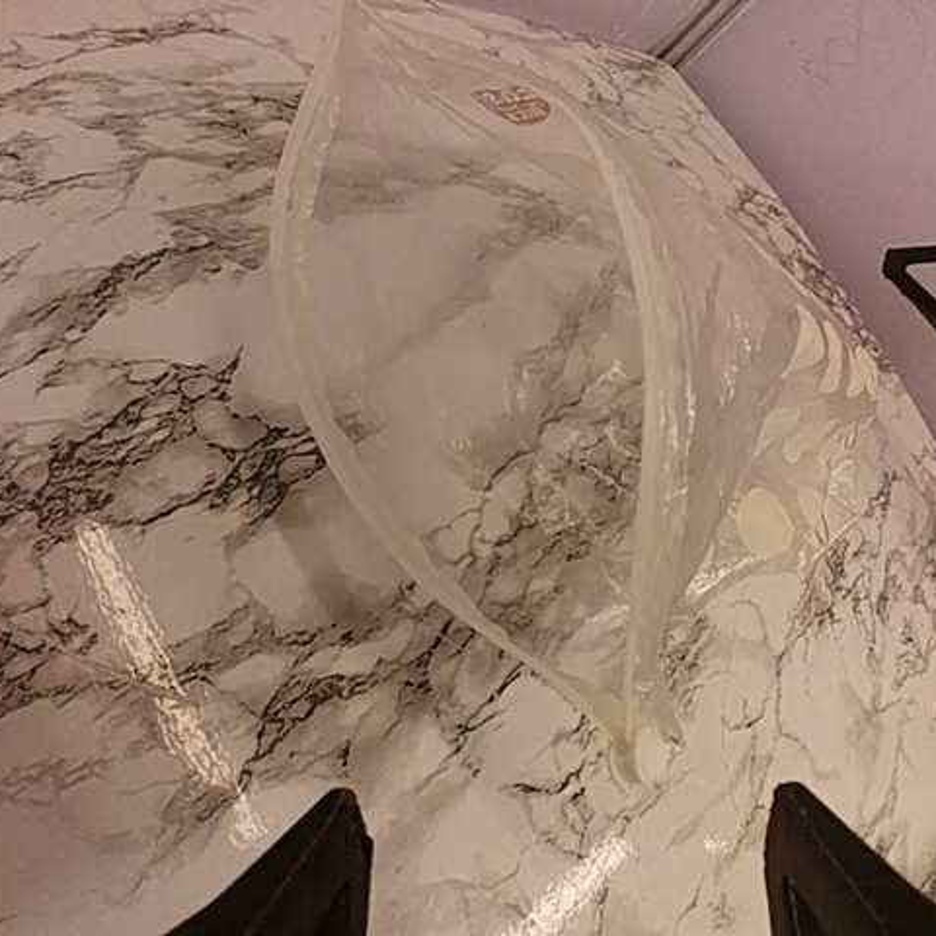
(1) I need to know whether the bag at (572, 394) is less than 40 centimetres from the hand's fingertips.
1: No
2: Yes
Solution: 2
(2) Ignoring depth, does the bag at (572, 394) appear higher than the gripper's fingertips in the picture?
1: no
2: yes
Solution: 2
